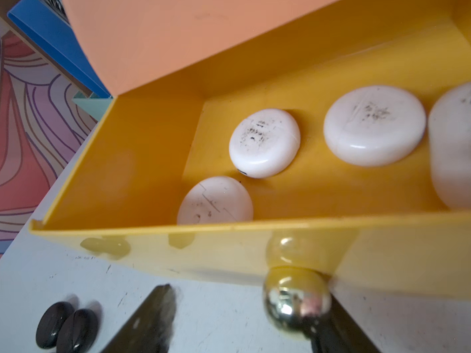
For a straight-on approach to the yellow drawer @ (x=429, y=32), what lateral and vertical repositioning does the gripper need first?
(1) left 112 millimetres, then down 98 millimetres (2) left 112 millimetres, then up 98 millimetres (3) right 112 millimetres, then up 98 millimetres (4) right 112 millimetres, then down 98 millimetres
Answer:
3
